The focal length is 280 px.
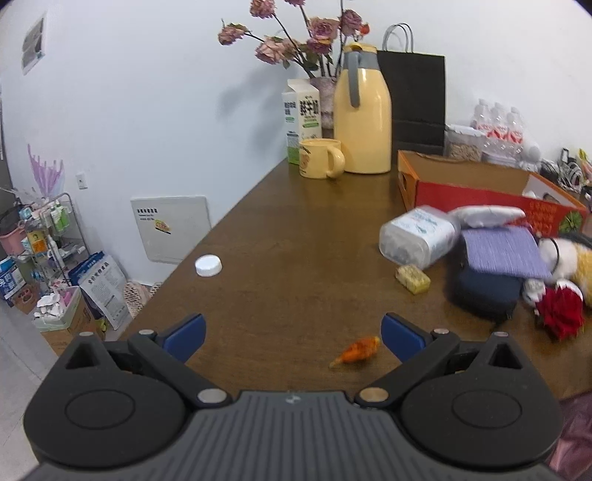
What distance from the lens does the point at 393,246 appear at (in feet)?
0.950

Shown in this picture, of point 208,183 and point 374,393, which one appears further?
point 208,183

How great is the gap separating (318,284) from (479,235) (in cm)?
18.3

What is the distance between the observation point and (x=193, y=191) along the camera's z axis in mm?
1044

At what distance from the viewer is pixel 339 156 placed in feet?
1.755

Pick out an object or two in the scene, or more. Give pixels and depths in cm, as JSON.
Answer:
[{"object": "small orange carrot toy", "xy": [356, 350], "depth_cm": 18.6}]

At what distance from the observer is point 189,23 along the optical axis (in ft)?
2.296

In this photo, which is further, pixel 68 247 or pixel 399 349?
pixel 68 247

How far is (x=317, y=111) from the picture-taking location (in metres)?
0.662

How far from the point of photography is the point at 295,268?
0.303 meters

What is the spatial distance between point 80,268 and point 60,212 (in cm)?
32.8

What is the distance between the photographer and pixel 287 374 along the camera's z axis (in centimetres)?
18.5

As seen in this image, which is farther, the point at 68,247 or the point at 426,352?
the point at 68,247

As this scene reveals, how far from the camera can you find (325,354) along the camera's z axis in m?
0.200

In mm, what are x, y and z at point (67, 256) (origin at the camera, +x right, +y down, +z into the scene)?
(-1368, 57, 1257)

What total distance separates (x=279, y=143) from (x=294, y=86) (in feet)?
0.891

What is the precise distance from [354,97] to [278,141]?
41.0 centimetres

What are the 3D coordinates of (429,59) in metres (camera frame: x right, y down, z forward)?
(0.363, -0.503, 0.547)
